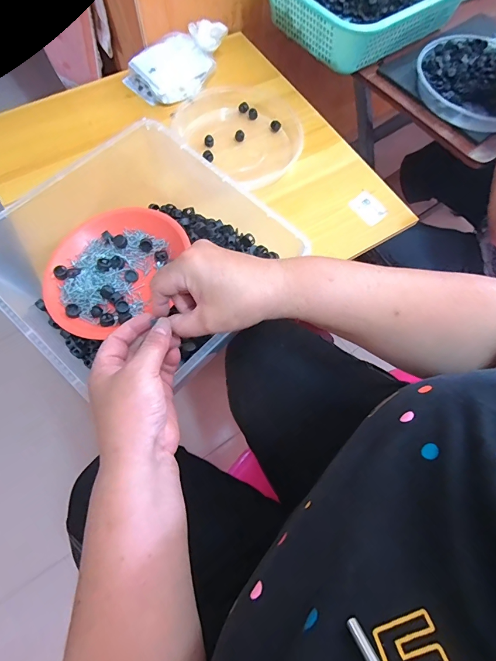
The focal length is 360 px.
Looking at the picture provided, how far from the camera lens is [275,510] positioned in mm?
471

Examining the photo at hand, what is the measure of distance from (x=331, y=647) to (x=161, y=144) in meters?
0.560

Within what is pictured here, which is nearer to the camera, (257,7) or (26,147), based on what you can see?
(26,147)

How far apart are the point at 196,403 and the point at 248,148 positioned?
0.675 meters

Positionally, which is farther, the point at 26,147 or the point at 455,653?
the point at 26,147

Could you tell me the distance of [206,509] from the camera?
0.424 m

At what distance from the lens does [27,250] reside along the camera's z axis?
23.28 inches

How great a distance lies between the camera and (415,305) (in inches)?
11.58

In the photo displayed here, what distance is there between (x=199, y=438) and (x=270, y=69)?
93.6 cm

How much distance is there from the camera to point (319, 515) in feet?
0.697

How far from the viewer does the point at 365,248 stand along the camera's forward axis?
1.995ft

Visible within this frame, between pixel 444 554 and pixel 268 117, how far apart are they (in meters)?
0.788

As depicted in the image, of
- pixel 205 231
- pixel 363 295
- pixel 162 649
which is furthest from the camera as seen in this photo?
pixel 205 231

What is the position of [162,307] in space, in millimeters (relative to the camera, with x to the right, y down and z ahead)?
(-81, -22, 337)

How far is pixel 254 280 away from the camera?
29.5cm

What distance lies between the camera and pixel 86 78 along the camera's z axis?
1.069m

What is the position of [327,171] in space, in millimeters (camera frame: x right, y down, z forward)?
(154, -306, 691)

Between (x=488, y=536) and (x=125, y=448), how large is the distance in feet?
0.704

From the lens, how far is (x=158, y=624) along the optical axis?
22.3 centimetres

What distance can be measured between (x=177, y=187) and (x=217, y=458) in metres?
0.736

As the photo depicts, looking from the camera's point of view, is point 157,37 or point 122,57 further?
point 122,57

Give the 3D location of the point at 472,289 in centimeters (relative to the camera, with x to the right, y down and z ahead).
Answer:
(18.6, -3.4, 29.6)

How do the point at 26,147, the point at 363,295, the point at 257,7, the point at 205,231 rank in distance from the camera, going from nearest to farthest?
1. the point at 363,295
2. the point at 205,231
3. the point at 26,147
4. the point at 257,7
